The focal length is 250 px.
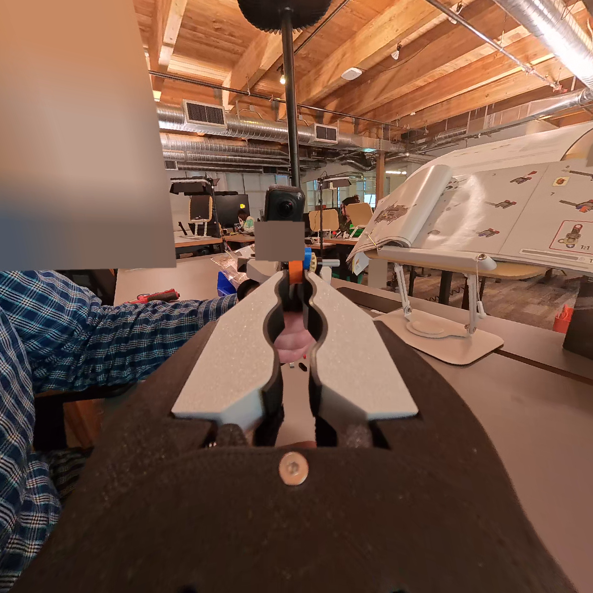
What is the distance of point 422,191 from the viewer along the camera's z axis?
1.654 feet

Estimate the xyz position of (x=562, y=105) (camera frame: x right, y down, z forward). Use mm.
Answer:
(4953, -3560, 4636)

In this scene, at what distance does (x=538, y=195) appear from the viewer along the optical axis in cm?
38.1

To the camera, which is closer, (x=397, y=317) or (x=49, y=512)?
(x=49, y=512)

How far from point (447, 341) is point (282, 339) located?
39.0 centimetres

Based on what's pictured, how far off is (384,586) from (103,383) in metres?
0.418

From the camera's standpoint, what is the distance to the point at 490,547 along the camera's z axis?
0.040 meters

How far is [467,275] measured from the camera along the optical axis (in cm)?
42.1

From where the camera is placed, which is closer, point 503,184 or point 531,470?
point 531,470

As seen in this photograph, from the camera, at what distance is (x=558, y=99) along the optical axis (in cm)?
465.3

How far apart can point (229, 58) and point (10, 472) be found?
541.9 cm

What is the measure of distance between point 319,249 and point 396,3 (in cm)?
324.6

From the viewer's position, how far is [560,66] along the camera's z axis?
416.9 cm

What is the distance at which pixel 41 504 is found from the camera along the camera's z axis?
0.244 metres

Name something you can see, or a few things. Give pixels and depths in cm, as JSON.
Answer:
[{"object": "white stand", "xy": [449, 333], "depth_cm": 50.7}, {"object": "open picture book", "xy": [480, 217], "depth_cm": 42.3}]

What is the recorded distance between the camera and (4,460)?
0.205 m

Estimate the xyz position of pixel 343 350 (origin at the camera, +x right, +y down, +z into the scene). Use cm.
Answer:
(1.6, 1.8, 8.2)

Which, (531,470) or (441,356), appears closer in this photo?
(531,470)
